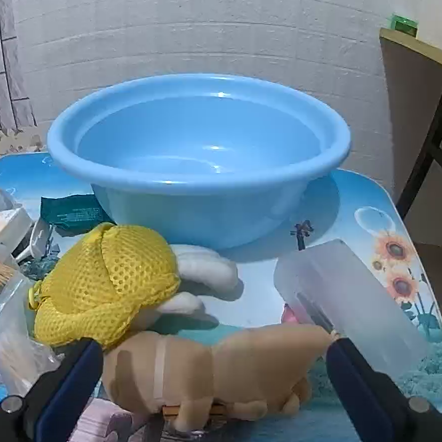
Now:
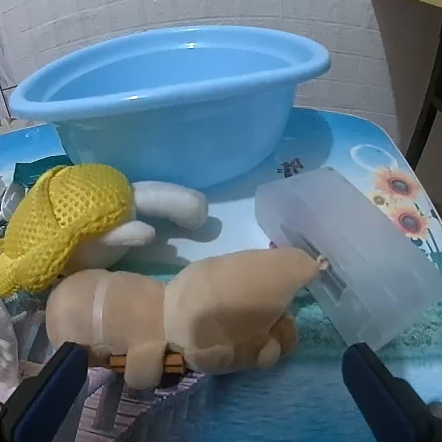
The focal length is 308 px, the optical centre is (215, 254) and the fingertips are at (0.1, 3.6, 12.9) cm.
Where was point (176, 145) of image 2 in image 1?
[209, 213]
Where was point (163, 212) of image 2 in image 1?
[201, 279]
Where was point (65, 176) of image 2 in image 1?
[117, 242]
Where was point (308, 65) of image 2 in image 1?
[333, 154]
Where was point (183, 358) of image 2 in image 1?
[225, 409]
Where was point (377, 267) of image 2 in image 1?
[375, 334]
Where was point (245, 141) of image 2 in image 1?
[270, 212]
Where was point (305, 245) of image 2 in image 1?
[320, 316]
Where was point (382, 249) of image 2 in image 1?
[380, 318]
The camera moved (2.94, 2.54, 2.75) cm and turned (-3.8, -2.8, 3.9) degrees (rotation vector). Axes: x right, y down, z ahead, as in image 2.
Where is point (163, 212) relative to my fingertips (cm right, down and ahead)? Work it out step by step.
Same point in image 1: (201, 279)
Lens distortion: small
Corrected for the turn = (201, 279) rotated by (3.8, 2.8, -3.9) degrees = (217, 259)
Parallax in x = 217 − 163 = 54 px
Pixels from centre = 217 − 215 = 2 px
Depth = (focal length × move right − pixels from centre × move ahead) ÷ parallax = (308 × 2.94 − 2 × 2.75) ÷ 54 = (905.52 − 5.5) ÷ 54 = 900.02 ÷ 54 = 16.7 cm
Right of the camera = (x − centre x) × depth ÷ focal length = (163 − 215) × 16.7 ÷ 308 = -2.8 cm
Down from the camera = (y − centre y) × depth ÷ focal length = (212 − 254) × 16.7 ÷ 308 = -2.3 cm
From the fingertips = (right, down, depth) − fingertips = (-2.8, -2.3, 16.7) − (0.1, 3.6, 12.9) = (-2.9, -5.9, 3.8) cm
Between the fingers? no
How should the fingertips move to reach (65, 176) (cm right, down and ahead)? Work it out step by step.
Same point in image 1: (117, 242)
Lens distortion: too large to triangulate
Depth ≈ 14.2 cm
Right of the camera ≈ -7.7 cm
Down from the camera ≈ -4.0 cm
From the fingertips = (right, down, depth) − fingertips = (-7.7, -4.0, 14.2) − (0.1, 3.6, 12.9) = (-7.8, -7.6, 1.3) cm
Between the fingers? no
